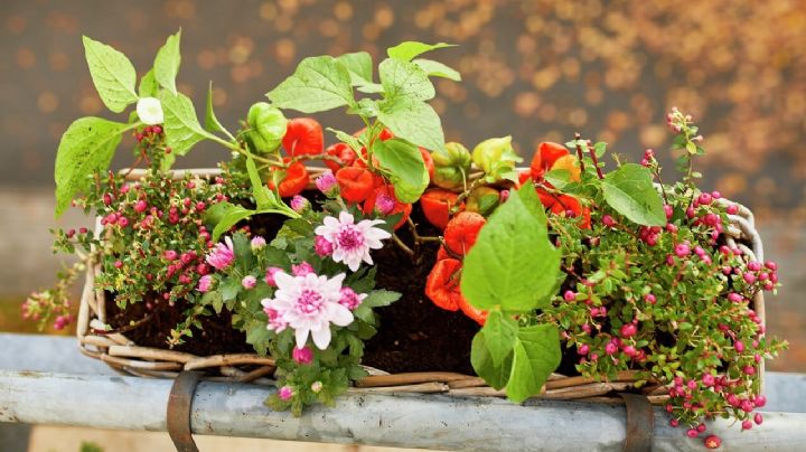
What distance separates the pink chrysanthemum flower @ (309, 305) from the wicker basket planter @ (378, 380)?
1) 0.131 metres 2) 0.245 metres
1
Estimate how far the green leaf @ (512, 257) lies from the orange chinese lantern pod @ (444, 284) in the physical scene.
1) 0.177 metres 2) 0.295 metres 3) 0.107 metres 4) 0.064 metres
1
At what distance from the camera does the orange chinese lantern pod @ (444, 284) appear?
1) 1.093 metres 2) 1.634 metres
1
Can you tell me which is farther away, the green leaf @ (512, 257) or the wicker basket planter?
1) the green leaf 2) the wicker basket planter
2
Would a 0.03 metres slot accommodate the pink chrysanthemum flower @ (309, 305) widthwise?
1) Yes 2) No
2
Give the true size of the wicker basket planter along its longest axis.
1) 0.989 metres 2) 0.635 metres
2
